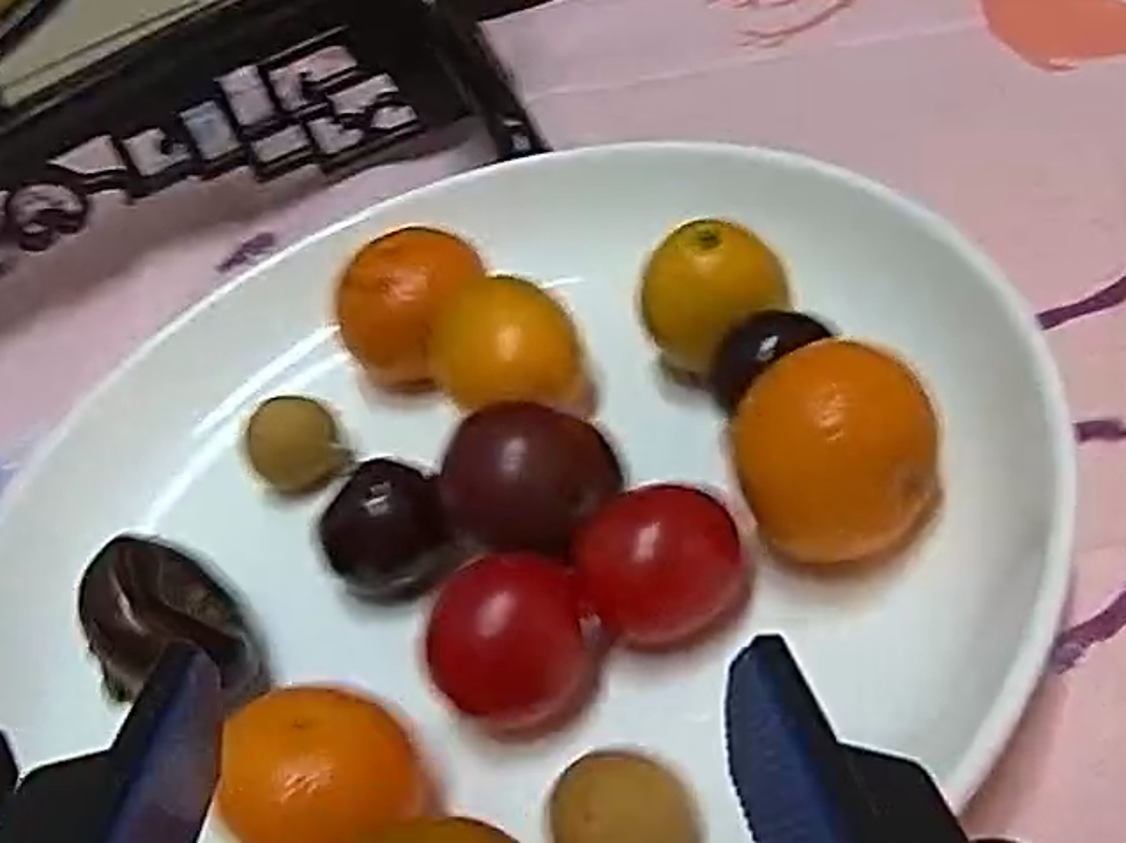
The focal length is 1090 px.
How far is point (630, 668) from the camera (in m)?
0.20
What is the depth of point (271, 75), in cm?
40.8
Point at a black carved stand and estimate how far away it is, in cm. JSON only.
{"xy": [343, 59], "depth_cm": 41.1}
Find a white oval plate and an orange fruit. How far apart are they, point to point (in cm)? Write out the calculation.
White oval plate: at (923, 656), depth ≈ 17.5 cm
Orange fruit: at (835, 433), depth ≈ 18.4 cm
Difference across the image ≈ 4.2 cm
Depth difference = 18.4 − 17.5 = 0.9 cm
Distance = √(difference across the image² + depth difference²) = √(4.2² + 0.9²) = 4.3 cm
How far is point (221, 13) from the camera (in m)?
0.39
